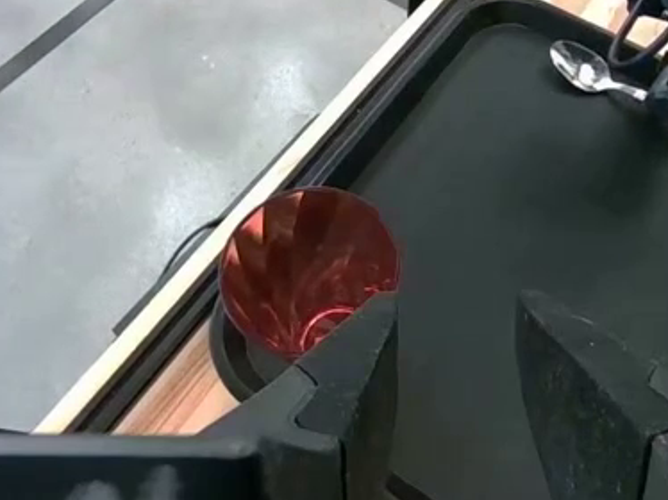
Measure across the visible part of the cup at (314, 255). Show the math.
Physical size ≈ 8.9 cm
Opposite edges: (229, 317), (377, 211)
Size in the image = √((377 - 229)² + (317 - 211)²) = 182 px
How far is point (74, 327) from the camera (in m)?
1.30
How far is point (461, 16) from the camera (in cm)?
55.8
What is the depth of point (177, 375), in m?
0.41
